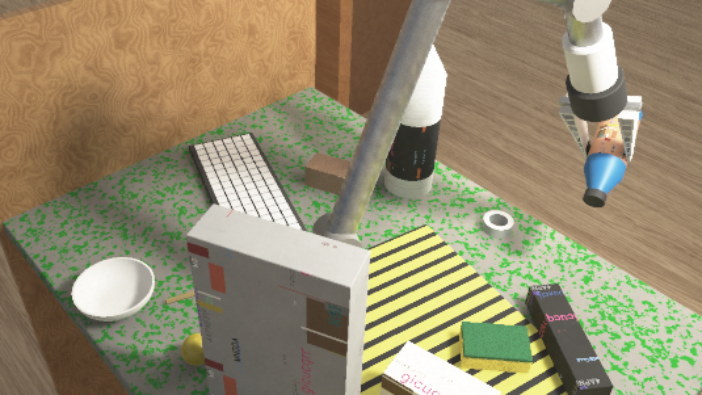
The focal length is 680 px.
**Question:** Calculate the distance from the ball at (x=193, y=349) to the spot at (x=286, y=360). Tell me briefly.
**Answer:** About 0.195 m, straight-line.

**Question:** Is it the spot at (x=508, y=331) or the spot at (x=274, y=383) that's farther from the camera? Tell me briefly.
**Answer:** The spot at (x=508, y=331) is further.

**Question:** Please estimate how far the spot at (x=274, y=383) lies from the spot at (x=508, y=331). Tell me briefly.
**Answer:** It comes to 0.349 m.

